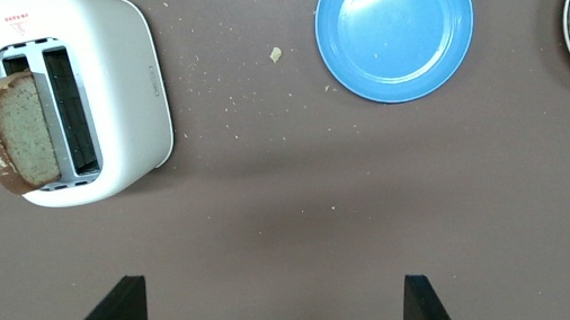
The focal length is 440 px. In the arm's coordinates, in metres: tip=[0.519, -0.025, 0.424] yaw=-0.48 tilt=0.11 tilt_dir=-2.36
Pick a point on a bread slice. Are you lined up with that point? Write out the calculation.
Bread slice: pixel (6, 114)
Spot straight below the gripper: (307, 104)
Offset right in the picture ≈ -0.259 m
Offset up in the picture ≈ 0.028 m, after correcting for the viewing angle (in raw pixels, the point is below the landing spot)
Picture right, in the arm's axes = (cos(yaw), sin(yaw)) = (cos(-0.48), sin(-0.48)) = (0.887, -0.462)
Picture up, in the arm's axes = (-sin(yaw), cos(yaw)) = (0.462, 0.887)
Move = offset right * picture right + offset up * picture up = -0.259 * (0.887, -0.462) + 0.028 * (0.462, 0.887) = (-0.217, 0.144) m
Target = tip + move = (0.519, -0.025) + (-0.217, 0.144) = (0.302, 0.119) m
Distance to move = sqrt((-0.217)^2 + 0.144^2) = 0.260 m
Lined up (within 0.02 m)? 0.260 >= 0.02, so no
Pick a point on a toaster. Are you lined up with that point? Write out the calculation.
Toaster: pixel (83, 42)
Spot straight below the gripper: (307, 104)
Offset right in the picture ≈ -0.212 m
Offset up in the picture ≈ 0.089 m
Picture right, in the arm's axes = (cos(yaw), sin(yaw)) = (cos(-0.48), sin(-0.48)) = (0.887, -0.462)
Picture up, in the arm's axes = (-sin(yaw), cos(yaw)) = (0.462, 0.887)
Move = offset right * picture right + offset up * picture up = -0.212 * (0.887, -0.462) + 0.089 * (0.462, 0.887) = (-0.147, 0.177) m
Target = tip + move = (0.519, -0.025) + (-0.147, 0.177) = (0.372, 0.152) m
Distance to move = sqrt((-0.147)^2 + 0.177^2) = 0.230 m
Lined up (within 0.02 m)? 0.230 >= 0.02, so no
